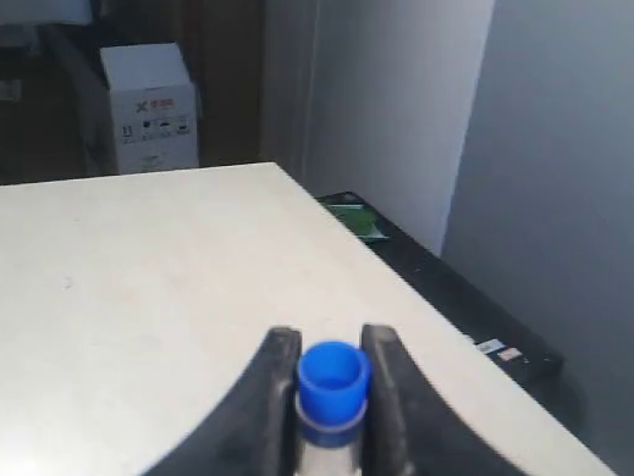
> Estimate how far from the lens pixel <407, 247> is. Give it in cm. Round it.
109
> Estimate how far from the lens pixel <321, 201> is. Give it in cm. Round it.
120
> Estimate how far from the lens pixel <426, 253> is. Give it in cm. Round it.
107
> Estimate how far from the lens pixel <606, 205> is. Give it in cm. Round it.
76
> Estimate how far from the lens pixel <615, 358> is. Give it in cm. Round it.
78
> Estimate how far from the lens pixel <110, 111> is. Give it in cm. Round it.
141
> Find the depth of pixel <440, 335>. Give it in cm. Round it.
57
